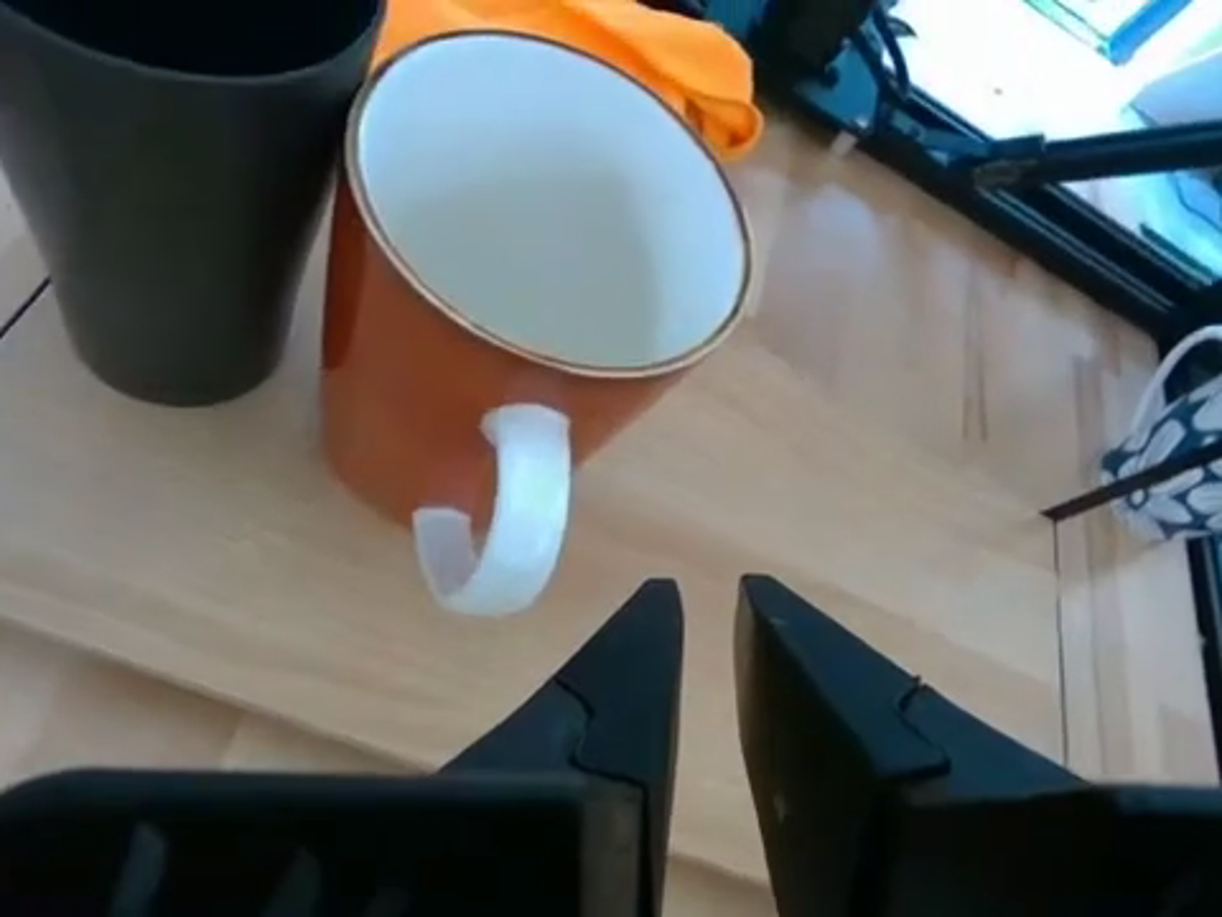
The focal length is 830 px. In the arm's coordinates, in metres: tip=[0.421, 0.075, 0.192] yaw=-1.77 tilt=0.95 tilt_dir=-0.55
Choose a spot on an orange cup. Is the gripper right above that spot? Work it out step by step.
Orange cup: at (607, 205)
Spot straight below the gripper: (401, 805)
Error right in the image ≈ 0.006 m
Error up in the image ≈ 0.128 m
Image right, in the arm's axes = (cos(yaw), sin(yaw)) = (cos(-1.77), sin(-1.77)) = (-0.198, -0.980)
Image up, in the arm's axes = (-sin(yaw), cos(yaw)) = (0.980, -0.198)
Move = error right * image right + error up * image up = 0.006 * (-0.198, -0.980) + 0.128 * (0.980, -0.198) = (0.124, -0.031) m
Goal = tip + move = (0.421, 0.075) + (0.124, -0.031) = (0.545, 0.044) m
Distance to move = sqrt(0.124^2 + (-0.031)^2) = 0.128 m
Lined up (within 0.02 m)? 0.128 >= 0.02, so no
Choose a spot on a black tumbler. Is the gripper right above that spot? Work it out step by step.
Black tumbler: at (159, 103)
Spot straight below the gripper: (401, 805)
Error right in the image ≈ -0.087 m
Error up in the image ≈ 0.082 m
Image right, in the arm's axes = (cos(yaw), sin(yaw)) = (cos(-1.77), sin(-1.77)) = (-0.198, -0.980)
Image up, in the arm's axes = (-sin(yaw), cos(yaw)) = (0.980, -0.198)
Move = error right * image right + error up * image up = -0.087 * (-0.198, -0.980) + 0.082 * (0.980, -0.198) = (0.098, 0.069) m
Goal = tip + move = (0.421, 0.075) + (0.098, 0.069) = (0.519, 0.144) m
Distance to move = sqrt(0.098^2 + 0.069^2) = 0.120 m
Lined up (within 0.02 m)? 0.120 >= 0.02, so no
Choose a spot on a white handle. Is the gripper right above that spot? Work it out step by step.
White handle: at (487, 584)
Spot straight below the gripper: (401, 805)
Error right in the image ≈ -0.013 m (measured in the arm's xy plane; from this camera angle, the point appears right of the landing spot)
Error up in the image ≈ 0.025 m
Image right, in the arm's axes = (cos(yaw), sin(yaw)) = (cos(-1.77), sin(-1.77)) = (-0.198, -0.980)
Image up, in the arm's axes = (-sin(yaw), cos(yaw)) = (0.980, -0.198)
Move = error right * image right + error up * image up = -0.013 * (-0.198, -0.980) + 0.025 * (0.980, -0.198) = (0.027, 0.008) m
Goal = tip + move = (0.421, 0.075) + (0.027, 0.008) = (0.448, 0.083) m
Distance to move = sqrt(0.027^2 + 0.008^2) = 0.028 m
Lined up (within 0.02 m)? 0.028 >= 0.02, so no
